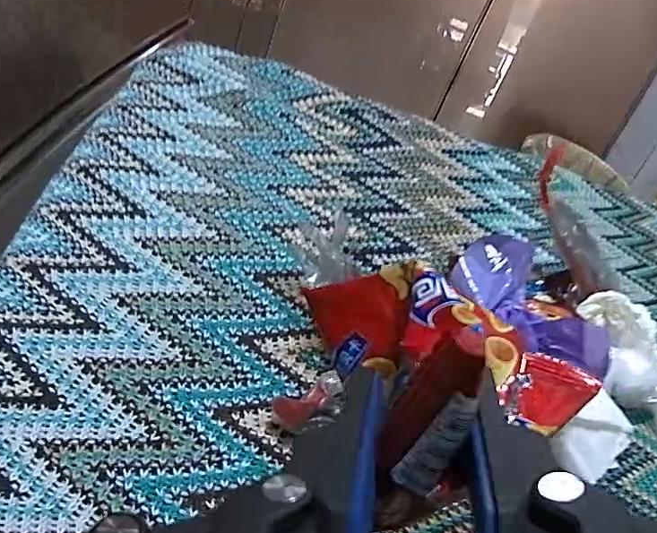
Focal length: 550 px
> whats closer to the camera point (x=298, y=46) or point (x=463, y=151)
Answer in JSON.
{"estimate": "point (x=463, y=151)"}
> Of the two, point (x=315, y=283) and point (x=509, y=155), which is closest to the camera? Answer in JSON.
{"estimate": "point (x=315, y=283)"}
> what depth is point (x=230, y=292) at
Report lengths in inches. Answer in JSON.
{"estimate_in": 11.2}
> In the actual world, point (x=96, y=24) is how far from point (x=463, y=151)? Report lengths in inches. Answer in JSON.
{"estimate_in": 14.1}
> hey which is further back, point (x=96, y=24) or point (x=130, y=171)
Answer in JSON.
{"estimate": "point (x=96, y=24)"}
> What is the direct line distance between point (x=509, y=155) and point (x=298, y=46)? Report lengths in inches. Answer in JSON.
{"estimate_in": 35.5}
